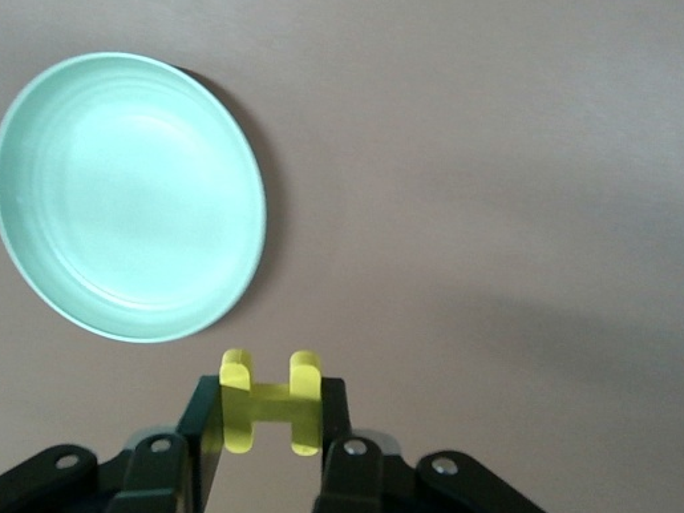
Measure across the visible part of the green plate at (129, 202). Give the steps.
Physical size ≈ 19.6 cm
Edges: (128, 55), (128, 340)
Size in pixels = 340 - 55 = 285 px
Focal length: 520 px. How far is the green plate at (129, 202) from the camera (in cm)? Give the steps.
Distance = focal length × physical size / size in pixels = 520 × 19.6 / 285 = 35.8 cm
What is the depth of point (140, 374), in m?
0.408
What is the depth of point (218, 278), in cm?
36.3
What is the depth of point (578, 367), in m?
0.345
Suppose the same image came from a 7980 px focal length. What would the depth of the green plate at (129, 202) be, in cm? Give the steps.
Distance = focal length × physical size / size in pixels = 7980 × 19.6 / 285 = 548.8 cm
